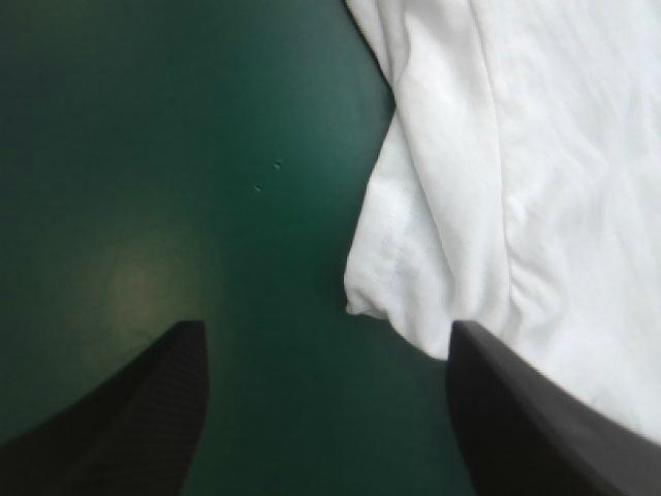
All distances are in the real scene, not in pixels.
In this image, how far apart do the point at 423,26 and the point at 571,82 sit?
0.065m

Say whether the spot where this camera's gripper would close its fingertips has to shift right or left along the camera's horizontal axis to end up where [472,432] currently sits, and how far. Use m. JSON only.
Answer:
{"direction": "right", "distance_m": 0.028}

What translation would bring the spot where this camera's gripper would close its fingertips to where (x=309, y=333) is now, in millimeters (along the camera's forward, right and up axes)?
(106, -9, -18)

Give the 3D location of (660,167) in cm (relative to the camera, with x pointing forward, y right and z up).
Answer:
(21.3, 13.8, 2.3)

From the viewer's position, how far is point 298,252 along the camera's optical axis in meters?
0.226

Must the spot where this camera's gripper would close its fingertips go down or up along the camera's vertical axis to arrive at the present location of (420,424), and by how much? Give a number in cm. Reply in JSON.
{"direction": "down", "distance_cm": 5.7}

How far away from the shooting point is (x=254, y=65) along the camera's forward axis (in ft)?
0.737

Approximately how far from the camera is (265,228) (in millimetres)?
226

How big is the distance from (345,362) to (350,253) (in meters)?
0.048

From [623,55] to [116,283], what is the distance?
236mm

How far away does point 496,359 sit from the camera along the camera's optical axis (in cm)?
9.6

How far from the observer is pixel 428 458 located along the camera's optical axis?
8.88 inches

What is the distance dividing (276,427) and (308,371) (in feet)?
0.095

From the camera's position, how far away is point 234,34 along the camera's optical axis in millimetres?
225

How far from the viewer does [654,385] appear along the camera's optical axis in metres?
0.214

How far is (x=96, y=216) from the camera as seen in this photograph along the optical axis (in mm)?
229

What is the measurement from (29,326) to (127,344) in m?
0.045

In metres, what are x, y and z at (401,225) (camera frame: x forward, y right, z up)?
(0.220, 0.032, -0.001)

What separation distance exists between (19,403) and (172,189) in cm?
12.0

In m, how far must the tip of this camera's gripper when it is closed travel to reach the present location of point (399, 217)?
0.110

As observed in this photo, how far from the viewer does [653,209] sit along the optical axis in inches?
8.42

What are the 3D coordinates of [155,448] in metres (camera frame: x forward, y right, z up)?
(0.088, -0.029, -0.039)
